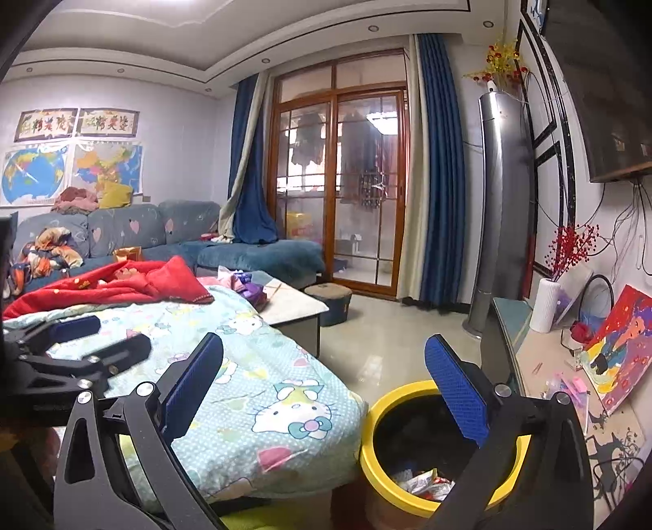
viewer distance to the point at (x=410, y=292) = 2.06 m
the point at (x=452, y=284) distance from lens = 1.89 m
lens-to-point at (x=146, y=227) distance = 2.24 m
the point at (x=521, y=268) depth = 1.36 m
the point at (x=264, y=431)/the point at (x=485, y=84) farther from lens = The point at (x=485, y=84)
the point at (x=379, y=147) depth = 2.30 m
